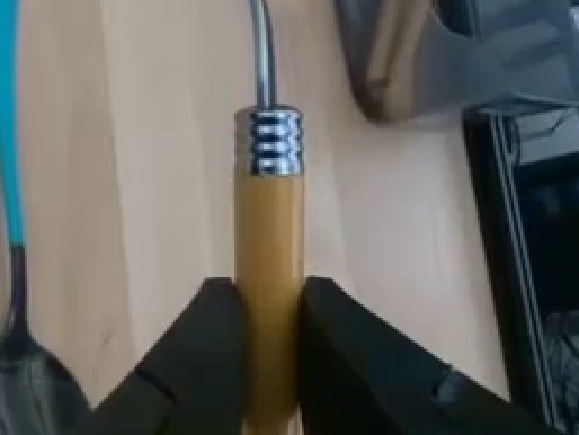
### how far away is the spot at (x=46, y=194) from the camera in this shot
Use a full sentence.
The camera's distance to the spot at (x=46, y=194) comes out to 24.0 centimeters.

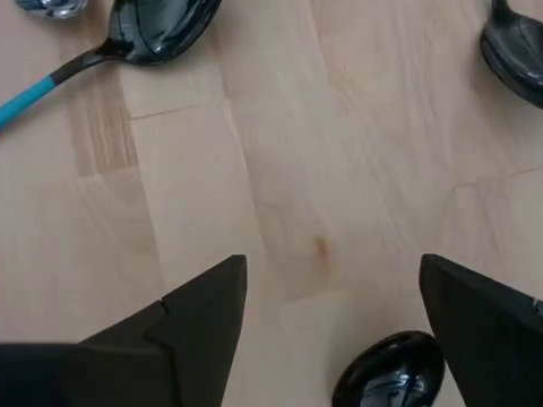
### how far away is the spot at (x=406, y=218) from the camera in this shot
Use a full sentence.
The camera's distance to the spot at (x=406, y=218) comes out to 16.4 centimeters.

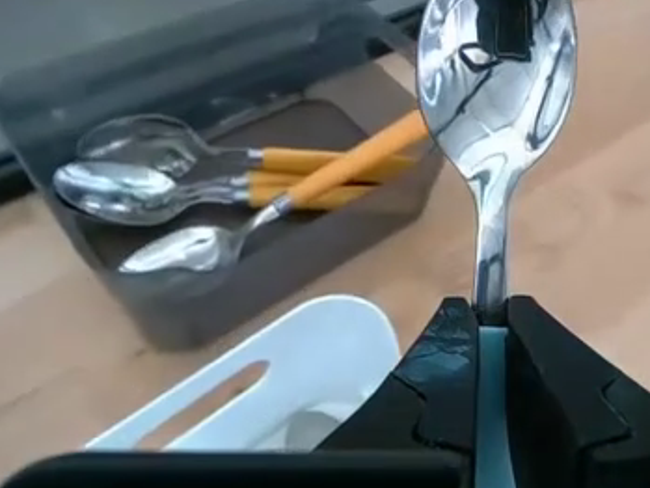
### how far away is the spot at (x=541, y=12) from the camera in this shot
Use a full sentence.
The camera's distance to the spot at (x=541, y=12) comes out to 10.7 centimeters.

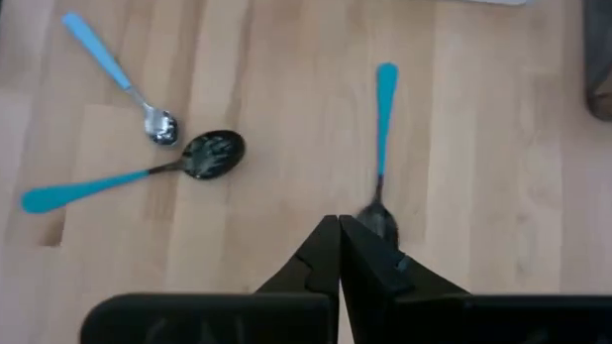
### how far away is the spot at (x=349, y=327) from the camera in this shot
Use a full sentence.
The camera's distance to the spot at (x=349, y=327) comes out to 28.7 centimeters.

